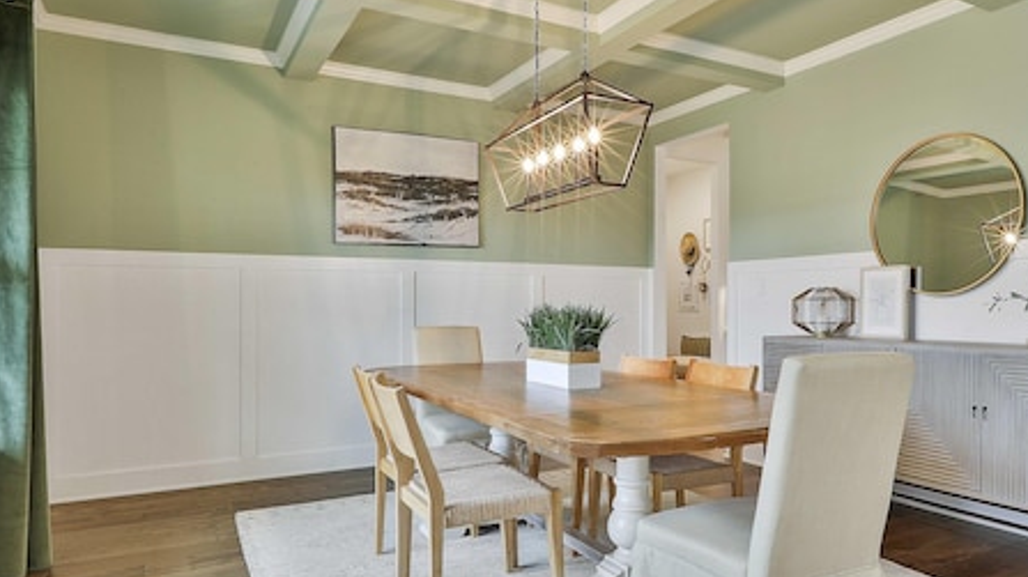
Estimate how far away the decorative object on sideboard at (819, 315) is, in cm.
418.8
